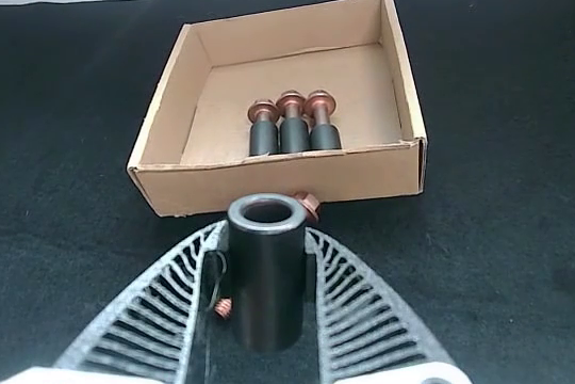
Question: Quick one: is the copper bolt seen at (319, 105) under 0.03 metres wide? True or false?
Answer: True

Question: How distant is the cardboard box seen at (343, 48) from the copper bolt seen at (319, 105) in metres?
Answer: 0.09 metres

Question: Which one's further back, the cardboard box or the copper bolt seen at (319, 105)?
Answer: The cardboard box

